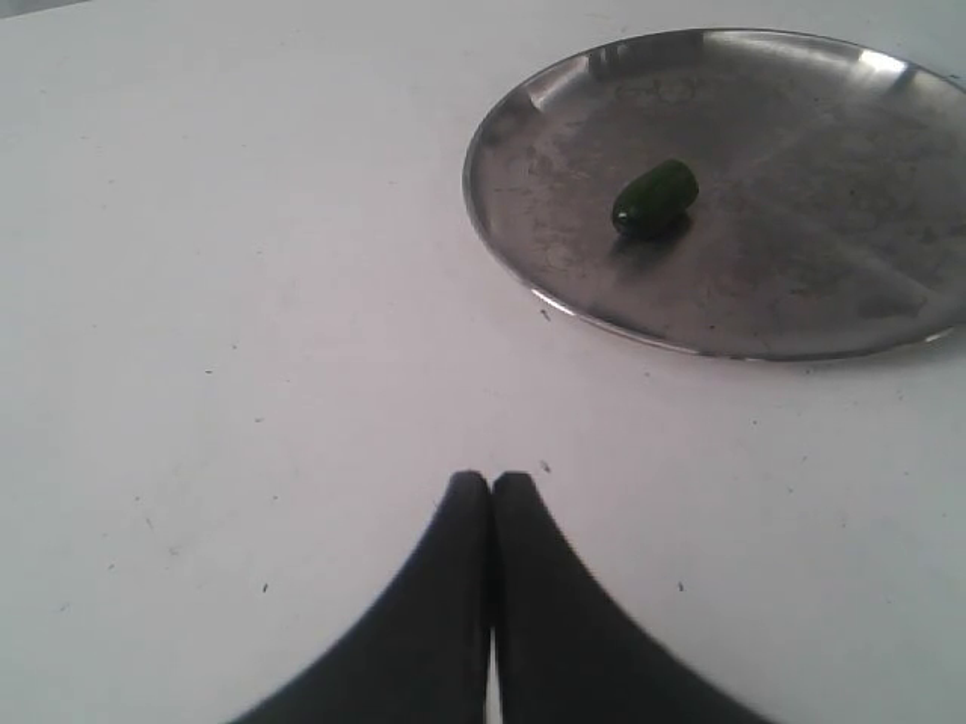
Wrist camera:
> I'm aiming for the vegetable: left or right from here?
right
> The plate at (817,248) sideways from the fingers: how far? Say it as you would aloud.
right: fourteen centimetres
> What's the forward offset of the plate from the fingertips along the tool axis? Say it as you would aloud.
twenty-one centimetres
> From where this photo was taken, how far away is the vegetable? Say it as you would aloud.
thirty-two centimetres
